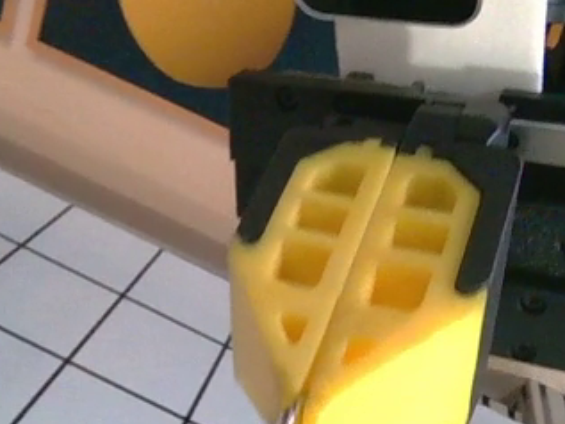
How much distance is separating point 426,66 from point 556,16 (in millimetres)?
68

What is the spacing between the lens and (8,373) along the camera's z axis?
0.494 m

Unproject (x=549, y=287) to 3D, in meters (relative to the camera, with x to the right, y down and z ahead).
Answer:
(0.066, 0.019, 0.174)

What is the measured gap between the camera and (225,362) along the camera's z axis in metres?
0.592

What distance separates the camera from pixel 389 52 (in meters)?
0.182

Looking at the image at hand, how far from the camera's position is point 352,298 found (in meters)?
0.127

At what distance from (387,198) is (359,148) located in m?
0.016

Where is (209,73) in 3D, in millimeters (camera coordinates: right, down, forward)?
(-73, -138, 712)

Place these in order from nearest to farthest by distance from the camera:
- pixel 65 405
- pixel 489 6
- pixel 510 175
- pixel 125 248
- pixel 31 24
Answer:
pixel 510 175, pixel 489 6, pixel 65 405, pixel 125 248, pixel 31 24

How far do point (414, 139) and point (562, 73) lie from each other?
0.122m

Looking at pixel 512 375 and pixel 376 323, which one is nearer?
pixel 376 323

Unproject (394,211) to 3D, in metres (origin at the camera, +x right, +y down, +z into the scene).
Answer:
(0.022, 0.000, 0.140)

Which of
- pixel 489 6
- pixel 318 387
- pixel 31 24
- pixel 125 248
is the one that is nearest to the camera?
pixel 318 387

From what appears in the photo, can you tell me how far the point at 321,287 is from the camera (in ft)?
0.424

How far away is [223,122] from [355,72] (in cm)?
54.8

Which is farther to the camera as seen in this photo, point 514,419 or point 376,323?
point 514,419

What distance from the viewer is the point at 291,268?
0.138 m

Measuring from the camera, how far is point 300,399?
11.6 cm

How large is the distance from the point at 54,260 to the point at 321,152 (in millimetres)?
513

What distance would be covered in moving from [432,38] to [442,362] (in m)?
0.087

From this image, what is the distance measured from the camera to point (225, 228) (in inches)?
30.57

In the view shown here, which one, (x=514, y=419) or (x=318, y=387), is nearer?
(x=318, y=387)

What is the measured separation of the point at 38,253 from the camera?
0.618m
